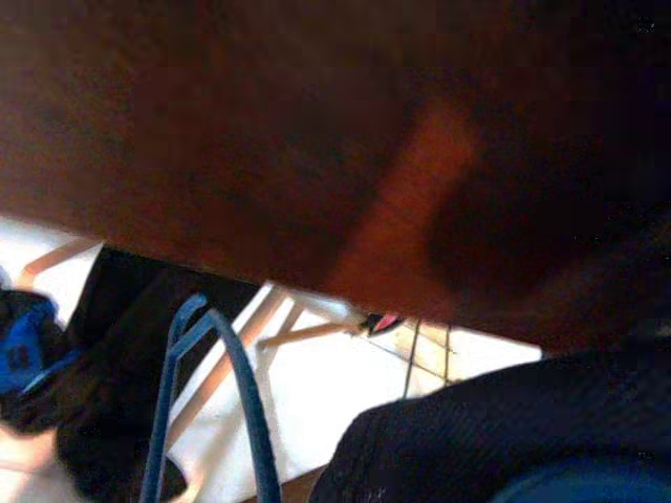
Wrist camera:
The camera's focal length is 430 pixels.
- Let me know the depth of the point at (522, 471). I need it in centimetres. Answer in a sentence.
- The depth of the point at (522, 471) is 7 centimetres.
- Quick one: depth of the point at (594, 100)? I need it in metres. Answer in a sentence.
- The depth of the point at (594, 100) is 0.12 metres.
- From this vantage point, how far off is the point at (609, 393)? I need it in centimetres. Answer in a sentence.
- The z-distance from the camera to the point at (609, 393) is 7 centimetres.
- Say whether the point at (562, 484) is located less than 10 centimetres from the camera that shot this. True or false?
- True.
